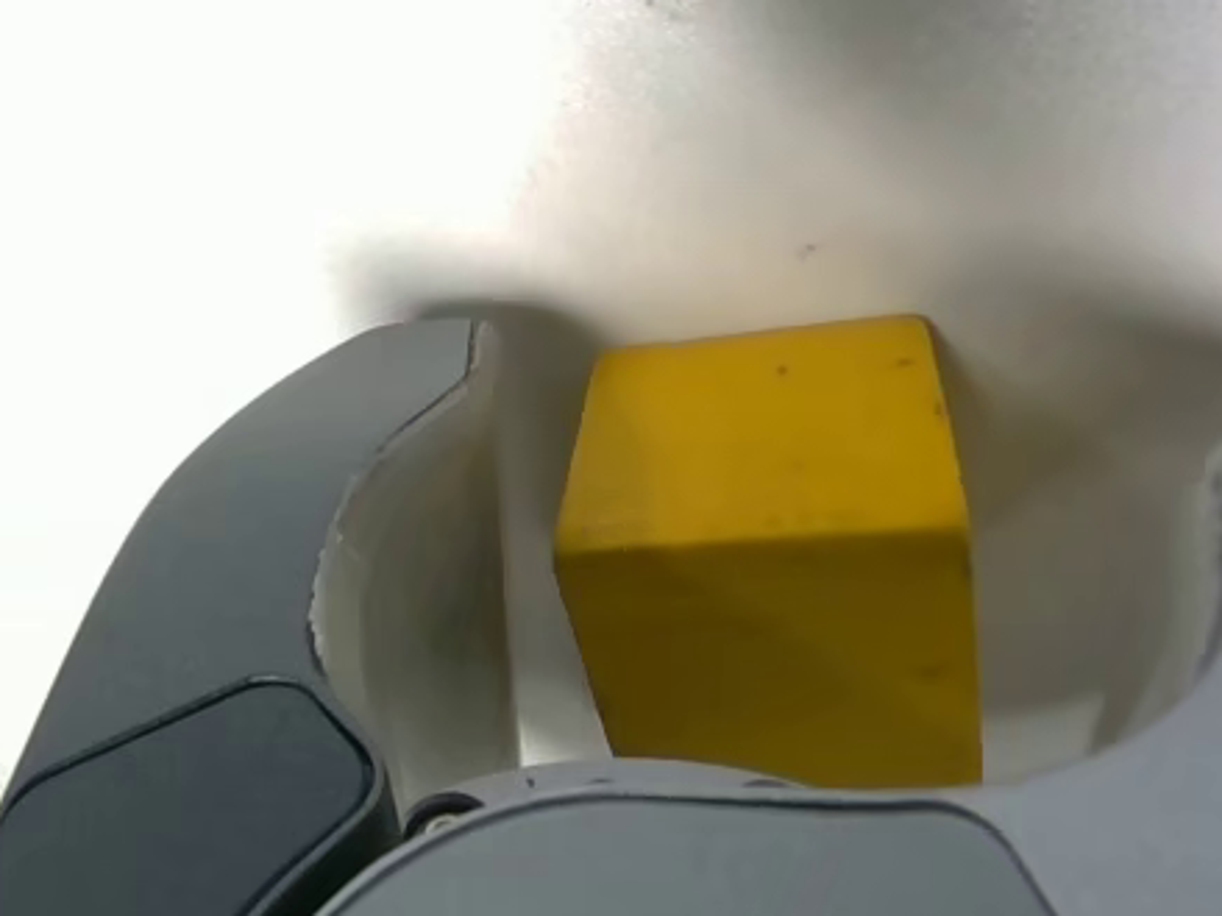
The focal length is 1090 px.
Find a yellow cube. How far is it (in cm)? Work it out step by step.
Pixel: (772, 541)
Edge pixels: (557, 567), (969, 549)
Size in pixels = sqrt((969 - 557)**2 + (567 - 549)**2) = 412 px
Physical size ~ 4.0 cm
Distance = focal length * physical size / size in pixels = 1090 * 4.0 / 412 = 10.6 cm
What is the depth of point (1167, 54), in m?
0.11
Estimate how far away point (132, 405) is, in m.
0.17
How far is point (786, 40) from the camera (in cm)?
11.6
